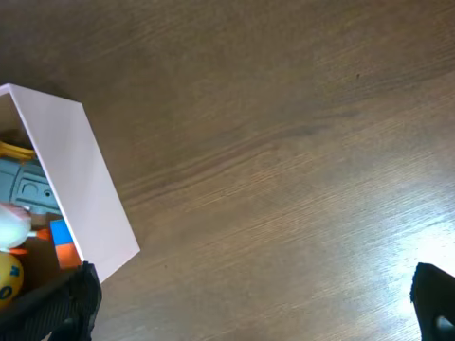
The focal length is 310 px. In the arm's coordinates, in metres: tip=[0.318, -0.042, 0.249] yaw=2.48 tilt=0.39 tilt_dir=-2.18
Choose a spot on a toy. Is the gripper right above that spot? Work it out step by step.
Toy: at (14, 183)
Spot straight below the gripper: (254, 191)
Gap right in the picture ≈ -0.223 m
Gap up in the picture ≈ 0.015 m
Picture right, in the arm's axes = (cos(yaw), sin(yaw)) = (cos(2.48), sin(2.48)) = (-0.789, 0.614)
Picture up, in the arm's axes = (-sin(yaw), cos(yaw)) = (-0.614, -0.789)
Move = gap right × picture right + gap up × picture up = -0.223 × (-0.789, 0.614) + 0.015 × (-0.614, -0.789) = (0.167, -0.149) m
New position = tip + move = (0.318, -0.042) + (0.167, -0.149) = (0.485, -0.191) m
Length of the move = √(0.167² + (-0.149)²) = 0.224 m
Lined up (within 0.02 m)? 0.224 ≥ 0.02, so no
